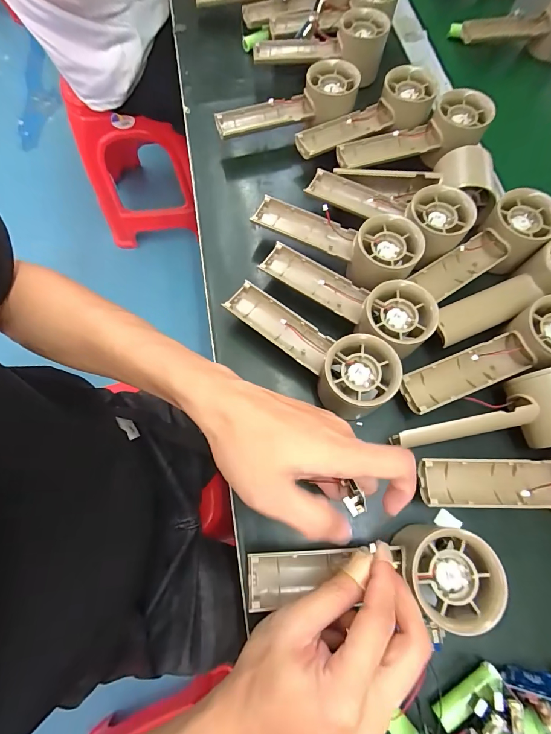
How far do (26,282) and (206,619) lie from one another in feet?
1.33

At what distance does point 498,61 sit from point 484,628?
28.06 inches

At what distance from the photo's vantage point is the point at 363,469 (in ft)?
0.67

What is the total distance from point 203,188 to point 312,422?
1.054 feet

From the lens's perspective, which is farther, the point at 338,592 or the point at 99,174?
the point at 99,174

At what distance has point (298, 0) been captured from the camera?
18.03 inches

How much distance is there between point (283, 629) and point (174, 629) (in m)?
0.28

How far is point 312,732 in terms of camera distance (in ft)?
0.58

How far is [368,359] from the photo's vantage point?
0.27 meters

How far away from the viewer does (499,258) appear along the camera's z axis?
0.33 meters

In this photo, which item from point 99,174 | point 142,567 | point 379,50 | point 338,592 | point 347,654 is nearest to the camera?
point 347,654

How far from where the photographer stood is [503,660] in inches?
9.69

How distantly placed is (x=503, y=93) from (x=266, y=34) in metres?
0.39

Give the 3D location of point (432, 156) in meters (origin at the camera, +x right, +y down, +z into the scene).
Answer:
(0.169, -0.228, 0.380)

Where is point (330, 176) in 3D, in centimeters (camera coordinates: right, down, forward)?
(5.6, -19.6, 36.3)

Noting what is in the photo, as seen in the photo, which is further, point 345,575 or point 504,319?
point 504,319

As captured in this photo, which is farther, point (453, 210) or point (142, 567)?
point (142, 567)

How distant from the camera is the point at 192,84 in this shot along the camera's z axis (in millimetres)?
461

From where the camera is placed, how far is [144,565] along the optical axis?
393mm

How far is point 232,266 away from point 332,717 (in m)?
0.34

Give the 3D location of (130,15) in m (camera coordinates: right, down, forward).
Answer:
(-0.282, -0.681, 0.684)

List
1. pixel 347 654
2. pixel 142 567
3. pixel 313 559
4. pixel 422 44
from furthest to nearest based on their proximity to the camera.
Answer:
pixel 422 44 → pixel 142 567 → pixel 313 559 → pixel 347 654

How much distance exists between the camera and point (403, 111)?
378 mm
